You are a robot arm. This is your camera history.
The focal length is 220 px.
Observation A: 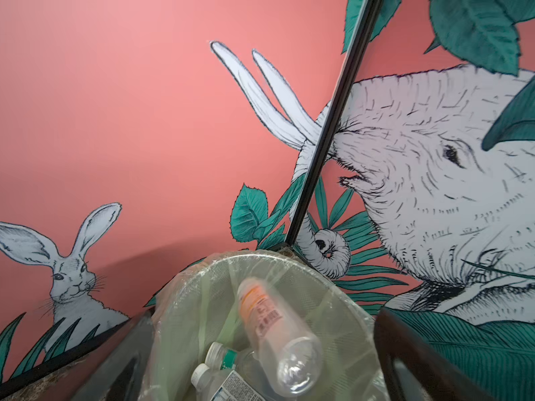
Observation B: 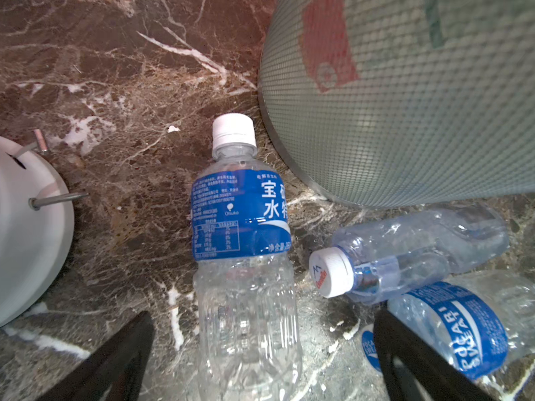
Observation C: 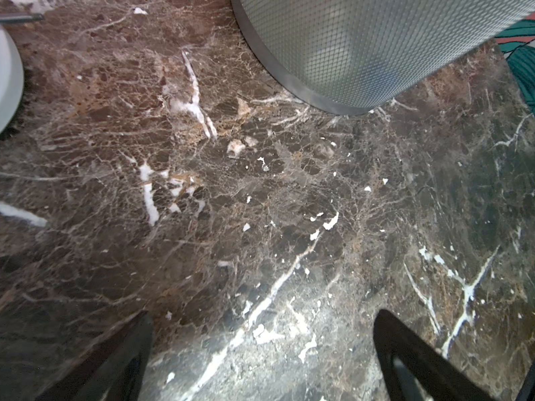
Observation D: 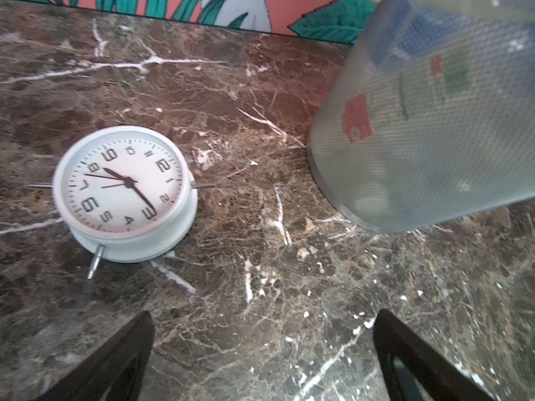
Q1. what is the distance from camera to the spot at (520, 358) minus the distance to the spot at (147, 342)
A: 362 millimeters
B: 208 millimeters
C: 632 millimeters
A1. B: 208 millimeters

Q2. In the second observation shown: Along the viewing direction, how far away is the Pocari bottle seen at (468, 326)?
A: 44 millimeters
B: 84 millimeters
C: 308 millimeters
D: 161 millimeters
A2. D: 161 millimeters

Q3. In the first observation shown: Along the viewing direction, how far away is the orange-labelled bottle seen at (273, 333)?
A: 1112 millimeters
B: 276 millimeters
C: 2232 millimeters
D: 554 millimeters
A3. B: 276 millimeters

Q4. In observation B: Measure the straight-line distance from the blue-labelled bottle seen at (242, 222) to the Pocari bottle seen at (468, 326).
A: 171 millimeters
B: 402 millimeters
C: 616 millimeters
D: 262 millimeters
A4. A: 171 millimeters

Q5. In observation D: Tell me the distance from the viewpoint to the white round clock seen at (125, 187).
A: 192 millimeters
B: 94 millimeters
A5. A: 192 millimeters

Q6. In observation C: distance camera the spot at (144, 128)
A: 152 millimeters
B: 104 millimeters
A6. A: 152 millimeters

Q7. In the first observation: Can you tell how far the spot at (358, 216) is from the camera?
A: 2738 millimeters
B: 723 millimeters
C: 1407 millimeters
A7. B: 723 millimeters

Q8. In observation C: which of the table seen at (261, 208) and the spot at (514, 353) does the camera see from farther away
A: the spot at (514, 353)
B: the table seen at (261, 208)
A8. A: the spot at (514, 353)

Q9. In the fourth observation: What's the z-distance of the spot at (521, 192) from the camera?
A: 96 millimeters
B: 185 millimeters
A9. B: 185 millimeters

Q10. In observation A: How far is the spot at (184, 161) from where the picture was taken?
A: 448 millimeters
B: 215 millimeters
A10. A: 448 millimeters

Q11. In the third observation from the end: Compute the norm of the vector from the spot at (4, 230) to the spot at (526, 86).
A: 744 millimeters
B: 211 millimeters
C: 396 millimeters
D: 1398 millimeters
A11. B: 211 millimeters

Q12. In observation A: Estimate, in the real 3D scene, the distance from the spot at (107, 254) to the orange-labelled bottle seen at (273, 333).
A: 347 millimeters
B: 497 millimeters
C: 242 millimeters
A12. A: 347 millimeters

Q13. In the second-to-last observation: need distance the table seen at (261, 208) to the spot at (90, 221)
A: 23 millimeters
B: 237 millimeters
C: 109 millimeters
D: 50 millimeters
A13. C: 109 millimeters

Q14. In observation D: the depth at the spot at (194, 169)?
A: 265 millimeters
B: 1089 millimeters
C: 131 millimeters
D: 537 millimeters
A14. A: 265 millimeters

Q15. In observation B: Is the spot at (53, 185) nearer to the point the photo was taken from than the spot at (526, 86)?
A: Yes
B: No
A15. B: No

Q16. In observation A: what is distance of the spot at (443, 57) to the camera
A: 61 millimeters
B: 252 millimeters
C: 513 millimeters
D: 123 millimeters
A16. C: 513 millimeters

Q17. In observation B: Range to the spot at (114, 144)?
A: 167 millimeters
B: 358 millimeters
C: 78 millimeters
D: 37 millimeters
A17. A: 167 millimeters

